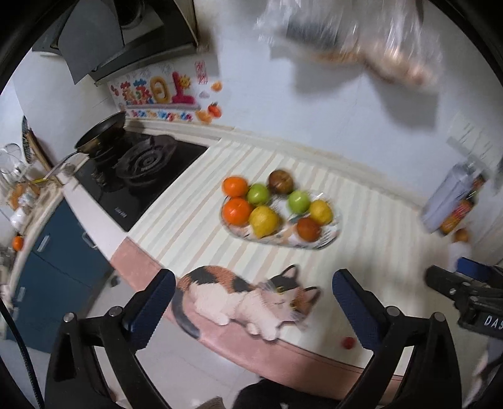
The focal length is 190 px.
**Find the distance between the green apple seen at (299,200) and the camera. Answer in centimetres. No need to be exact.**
41cm

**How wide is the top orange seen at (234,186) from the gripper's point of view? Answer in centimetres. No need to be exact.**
6cm

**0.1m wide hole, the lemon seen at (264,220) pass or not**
Yes

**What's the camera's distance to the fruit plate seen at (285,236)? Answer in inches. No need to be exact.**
16in

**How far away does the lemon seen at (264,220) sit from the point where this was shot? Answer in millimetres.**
381mm

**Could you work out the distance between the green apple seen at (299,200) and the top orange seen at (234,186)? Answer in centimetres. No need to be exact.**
14cm

